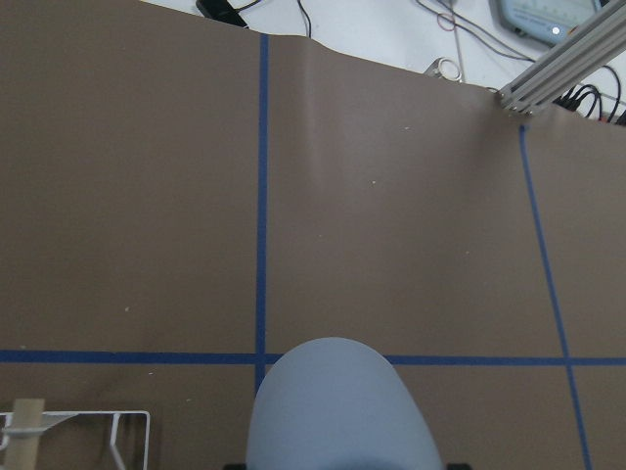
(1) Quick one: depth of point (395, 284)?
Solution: It's about 52.9 cm away.
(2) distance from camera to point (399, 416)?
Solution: 15.4 cm.
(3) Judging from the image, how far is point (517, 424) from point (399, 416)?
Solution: 45.5 cm or so.
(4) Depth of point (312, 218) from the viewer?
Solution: 51.9 cm, roughly.
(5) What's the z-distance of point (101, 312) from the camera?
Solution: Point (101, 312) sits about 41.3 cm away.
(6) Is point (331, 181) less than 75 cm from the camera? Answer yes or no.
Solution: Yes.
